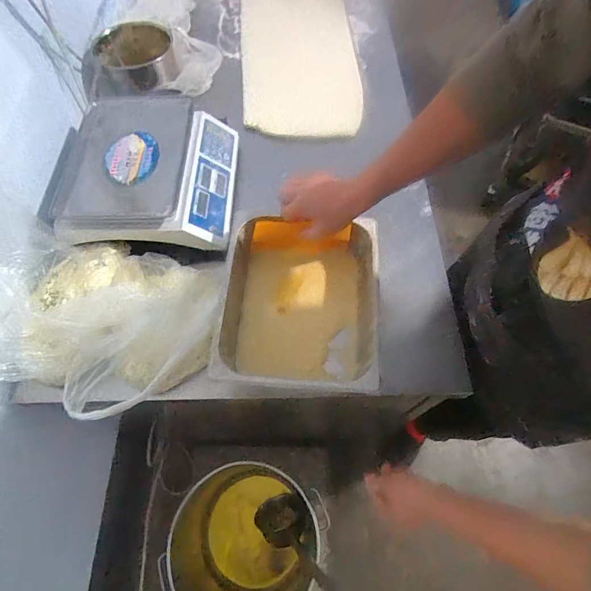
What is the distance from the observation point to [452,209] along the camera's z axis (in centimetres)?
184.5

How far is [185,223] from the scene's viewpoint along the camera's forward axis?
737 millimetres

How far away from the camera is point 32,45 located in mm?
815

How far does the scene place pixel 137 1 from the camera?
3.945 ft

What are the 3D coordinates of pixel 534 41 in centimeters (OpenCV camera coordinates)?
(23.6, -25.1, 37.4)

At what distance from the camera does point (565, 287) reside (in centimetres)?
35.5

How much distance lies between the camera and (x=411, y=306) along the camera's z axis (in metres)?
0.79

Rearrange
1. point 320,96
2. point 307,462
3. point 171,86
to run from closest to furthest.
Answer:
point 171,86, point 307,462, point 320,96

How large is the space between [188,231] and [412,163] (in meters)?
0.42

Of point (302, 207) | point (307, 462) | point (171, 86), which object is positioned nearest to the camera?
point (302, 207)

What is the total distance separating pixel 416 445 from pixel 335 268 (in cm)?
88.4

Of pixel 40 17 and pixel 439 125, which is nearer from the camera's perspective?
pixel 439 125

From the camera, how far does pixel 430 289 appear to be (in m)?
0.79

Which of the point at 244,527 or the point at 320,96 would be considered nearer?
the point at 244,527

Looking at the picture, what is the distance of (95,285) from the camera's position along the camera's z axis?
706 millimetres

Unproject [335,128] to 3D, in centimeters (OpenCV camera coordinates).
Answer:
(17.3, -71.9, 163.0)

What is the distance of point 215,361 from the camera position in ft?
1.91

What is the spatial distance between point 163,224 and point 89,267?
164 mm

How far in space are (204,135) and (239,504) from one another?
1.14 m

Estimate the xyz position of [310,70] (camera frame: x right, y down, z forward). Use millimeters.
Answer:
(56, -835, 1402)

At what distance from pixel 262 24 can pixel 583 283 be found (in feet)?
4.11

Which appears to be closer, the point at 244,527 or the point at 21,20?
the point at 21,20

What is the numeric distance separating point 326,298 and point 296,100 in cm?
100.7
